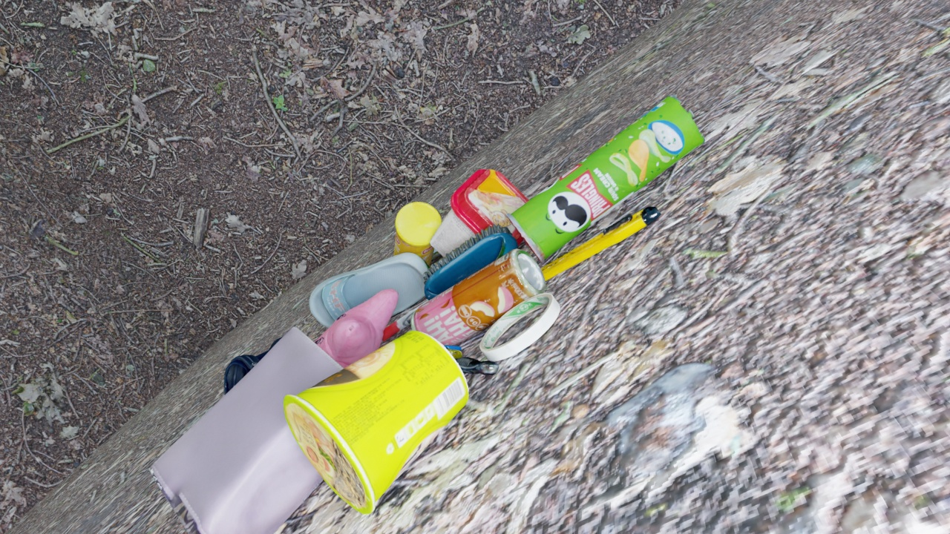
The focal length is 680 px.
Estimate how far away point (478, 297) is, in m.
0.699
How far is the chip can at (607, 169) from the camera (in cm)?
79.4
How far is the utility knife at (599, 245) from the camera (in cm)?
70.8
